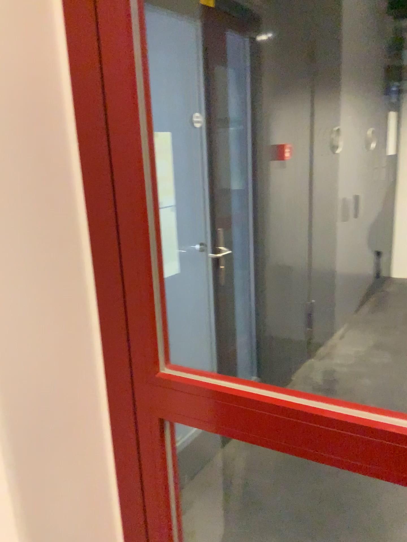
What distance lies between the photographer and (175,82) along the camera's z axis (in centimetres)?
138

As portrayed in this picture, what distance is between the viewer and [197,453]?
6.09ft

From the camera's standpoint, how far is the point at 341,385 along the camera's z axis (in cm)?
291

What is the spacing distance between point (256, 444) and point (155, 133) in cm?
81

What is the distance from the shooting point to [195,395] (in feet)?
2.76

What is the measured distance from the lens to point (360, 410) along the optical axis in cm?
72

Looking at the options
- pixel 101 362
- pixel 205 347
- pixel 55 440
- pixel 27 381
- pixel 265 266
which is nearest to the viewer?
pixel 27 381

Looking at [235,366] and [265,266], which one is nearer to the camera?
[235,366]

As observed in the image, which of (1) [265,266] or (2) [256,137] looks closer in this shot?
(2) [256,137]

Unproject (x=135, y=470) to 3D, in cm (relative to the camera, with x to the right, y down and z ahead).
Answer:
(-15, 45, 98)

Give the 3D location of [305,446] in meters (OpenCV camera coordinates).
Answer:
(0.17, 0.30, 0.74)

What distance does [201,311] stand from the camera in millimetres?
1567

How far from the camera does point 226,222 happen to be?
2219mm

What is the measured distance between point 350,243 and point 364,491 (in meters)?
2.06

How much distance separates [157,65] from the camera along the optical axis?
1.29 metres

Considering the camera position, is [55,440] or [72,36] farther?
[55,440]

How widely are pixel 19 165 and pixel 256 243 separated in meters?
2.05

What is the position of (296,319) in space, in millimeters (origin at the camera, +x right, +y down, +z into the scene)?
(593, 345, 2834)

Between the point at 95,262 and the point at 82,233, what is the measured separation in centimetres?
6

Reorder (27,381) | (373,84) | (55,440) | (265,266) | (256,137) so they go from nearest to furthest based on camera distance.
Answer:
1. (27,381)
2. (55,440)
3. (256,137)
4. (265,266)
5. (373,84)

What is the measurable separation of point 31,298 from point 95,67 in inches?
16.2

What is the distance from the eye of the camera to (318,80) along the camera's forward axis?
303 cm

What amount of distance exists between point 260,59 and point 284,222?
0.91m
